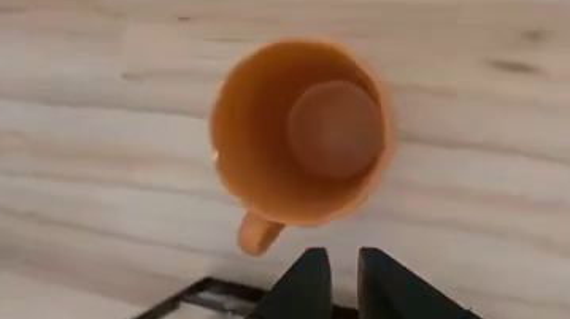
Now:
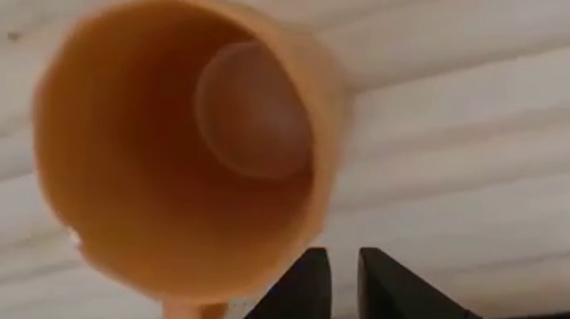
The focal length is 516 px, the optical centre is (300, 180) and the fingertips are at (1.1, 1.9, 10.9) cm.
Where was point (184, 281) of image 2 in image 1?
[263, 204]
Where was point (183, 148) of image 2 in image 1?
[276, 133]
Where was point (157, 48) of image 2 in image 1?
[300, 67]
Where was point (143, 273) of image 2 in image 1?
[243, 189]
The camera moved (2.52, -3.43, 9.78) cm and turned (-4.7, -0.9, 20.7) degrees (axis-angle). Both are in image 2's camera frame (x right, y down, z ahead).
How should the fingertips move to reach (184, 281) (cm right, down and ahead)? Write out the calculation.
Match in image 1: (263, 204)
Lens distortion: small
With the camera's turn undone = (263, 204) rotated by (4.7, 0.9, -20.7) degrees = (274, 173)
Shift in y = 173 - 281 = -108 px
Pixels from centre = 173 - 180 = -7 px
Depth = (focal length * move down - pixels from centre * move ahead) / shift = (516 * (-3.43) - (-7) * 9.78) / (-108) = (-1769.88 - (-68.46)) / (-108) = -1701.42 / (-108) = 15.8 cm
Right of the camera = (x - centre x) * depth / focal length = (184 - 300) * 15.8 / 516 = -3.6 cm
Down from the camera = (y - centre y) * depth / focal length = (281 - 180) * 15.8 / 516 = 3.1 cm
Offset = (right, down, depth) - fingertips = (-3.6, 3.1, 15.8) - (1.1, 1.9, 10.9) = (-4.7, 1.2, 4.9) cm
If I closed now, would that point be between the fingertips? no
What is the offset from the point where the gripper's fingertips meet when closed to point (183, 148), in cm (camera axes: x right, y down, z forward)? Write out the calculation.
Match in image 1: (276, 133)
Lens distortion: small
With the camera's turn undone = (276, 133) rotated by (4.7, 0.9, -20.7) degrees = (261, 101)
Shift in x = 261 - 183 = 78 px
Pixels from centre = 261 - 300 = -39 px
Depth = (focal length * move right - pixels from centre * move ahead) / shift = (516 * 2.52 - (-39) * 9.78) / 78 = (1300.32 - (-381.42)) / 78 = 1681.74 / 78 = 21.6 cm
Right of the camera = (x - centre x) * depth / focal length = (183 - 300) * 21.6 / 516 = -4.9 cm
Down from the camera = (y - centre y) * depth / focal length = (148 - 180) * 21.6 / 516 = -1.3 cm
Offset = (right, down, depth) - fingertips = (-4.9, -1.3, 21.6) - (1.1, 1.9, 10.9) = (-6.0, -3.2, 10.7) cm
If I closed now, would that point be between the fingertips? no
